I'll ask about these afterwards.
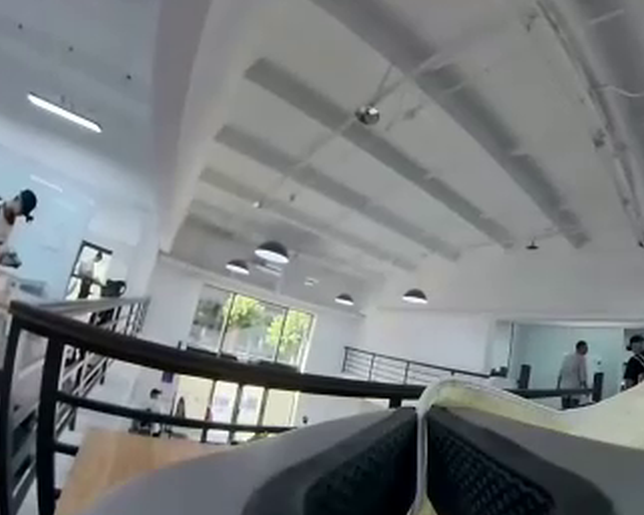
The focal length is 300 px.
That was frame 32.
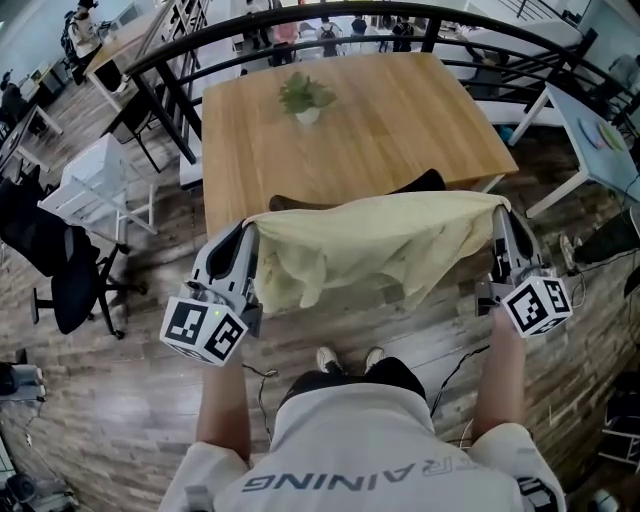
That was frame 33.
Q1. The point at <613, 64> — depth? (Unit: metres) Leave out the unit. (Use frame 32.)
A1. 1.43

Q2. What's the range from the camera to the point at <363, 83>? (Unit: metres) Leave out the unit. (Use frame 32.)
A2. 3.02

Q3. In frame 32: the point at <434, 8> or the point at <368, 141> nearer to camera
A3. point at <434, 8>

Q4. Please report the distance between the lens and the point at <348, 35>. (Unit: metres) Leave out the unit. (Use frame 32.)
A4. 2.50

